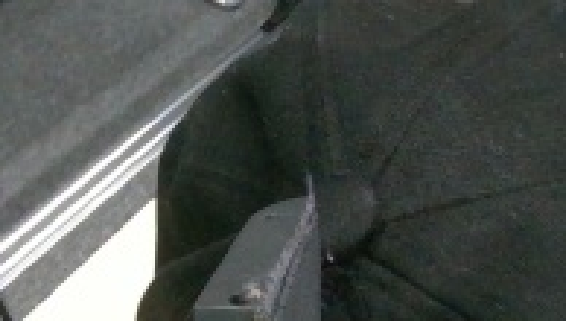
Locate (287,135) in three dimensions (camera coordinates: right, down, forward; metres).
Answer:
(0.002, -0.006, 0.176)

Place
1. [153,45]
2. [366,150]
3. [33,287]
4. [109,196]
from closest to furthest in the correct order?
[366,150], [33,287], [109,196], [153,45]

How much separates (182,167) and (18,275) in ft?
3.851

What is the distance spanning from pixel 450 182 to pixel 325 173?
0.103 feet

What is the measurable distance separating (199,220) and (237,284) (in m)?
0.131

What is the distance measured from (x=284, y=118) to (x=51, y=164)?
1.351 metres

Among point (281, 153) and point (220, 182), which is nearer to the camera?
point (281, 153)

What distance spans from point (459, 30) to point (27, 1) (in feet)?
5.952

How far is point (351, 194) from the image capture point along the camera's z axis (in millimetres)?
145

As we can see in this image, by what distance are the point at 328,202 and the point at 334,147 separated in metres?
0.020

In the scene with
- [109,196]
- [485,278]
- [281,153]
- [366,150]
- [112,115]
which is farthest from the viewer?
[112,115]

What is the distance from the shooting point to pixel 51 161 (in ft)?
4.750

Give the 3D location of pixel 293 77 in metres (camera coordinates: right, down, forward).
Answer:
(0.004, -0.023, 0.184)

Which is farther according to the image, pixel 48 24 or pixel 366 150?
pixel 48 24

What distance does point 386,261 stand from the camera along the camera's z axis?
5.54 inches

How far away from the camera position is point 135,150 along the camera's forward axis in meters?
1.441

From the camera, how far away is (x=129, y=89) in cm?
156.2

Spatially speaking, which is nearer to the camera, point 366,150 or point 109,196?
point 366,150

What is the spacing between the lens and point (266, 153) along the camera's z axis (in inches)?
7.28

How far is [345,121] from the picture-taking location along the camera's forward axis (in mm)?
163

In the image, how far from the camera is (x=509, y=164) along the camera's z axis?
0.475 feet

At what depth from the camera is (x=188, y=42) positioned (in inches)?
64.76

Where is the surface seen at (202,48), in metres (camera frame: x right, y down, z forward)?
(-0.185, -0.270, 1.630)
